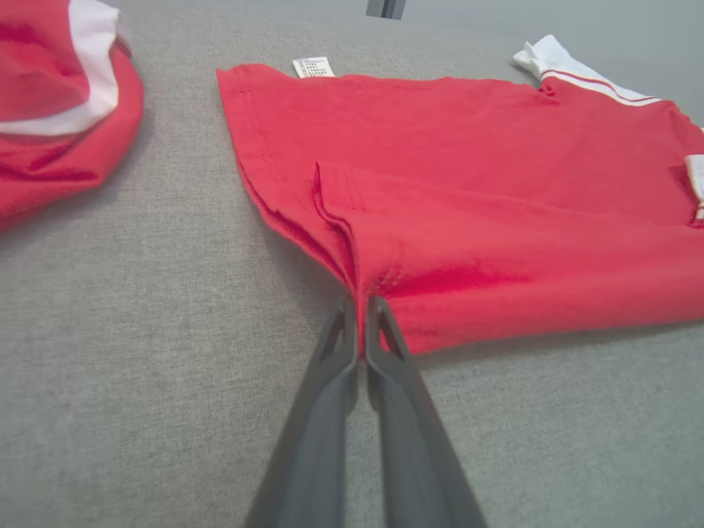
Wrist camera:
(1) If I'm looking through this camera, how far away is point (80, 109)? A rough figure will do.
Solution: about 157 mm
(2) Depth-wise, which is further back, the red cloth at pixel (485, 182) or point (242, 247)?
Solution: the red cloth at pixel (485, 182)
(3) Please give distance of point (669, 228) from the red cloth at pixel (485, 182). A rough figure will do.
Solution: about 123 mm
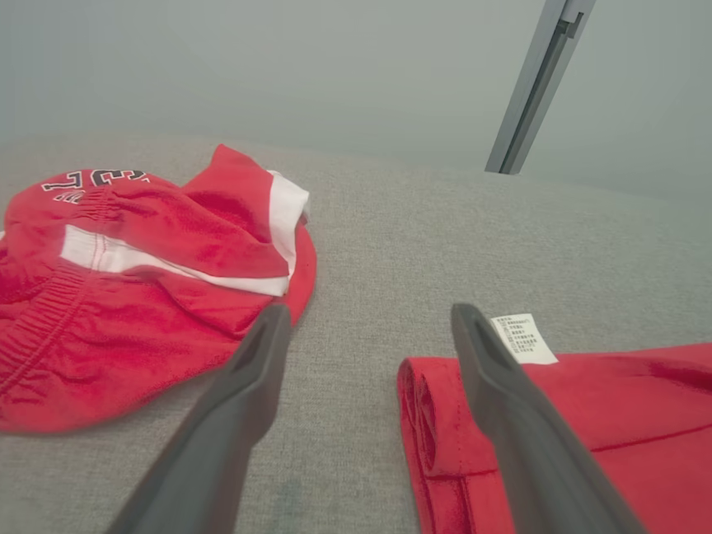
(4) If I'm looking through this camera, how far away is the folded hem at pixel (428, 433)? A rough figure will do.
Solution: about 156 mm
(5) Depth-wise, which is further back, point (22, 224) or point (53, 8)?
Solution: point (53, 8)
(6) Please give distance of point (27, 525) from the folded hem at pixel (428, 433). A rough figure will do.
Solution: about 147 mm
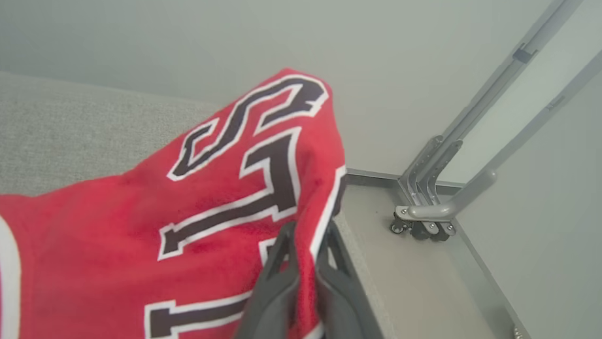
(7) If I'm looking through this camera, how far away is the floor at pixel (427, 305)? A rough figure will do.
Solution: about 667 mm
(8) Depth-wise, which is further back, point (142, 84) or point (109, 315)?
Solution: point (142, 84)
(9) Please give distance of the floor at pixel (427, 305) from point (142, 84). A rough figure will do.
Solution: about 707 mm
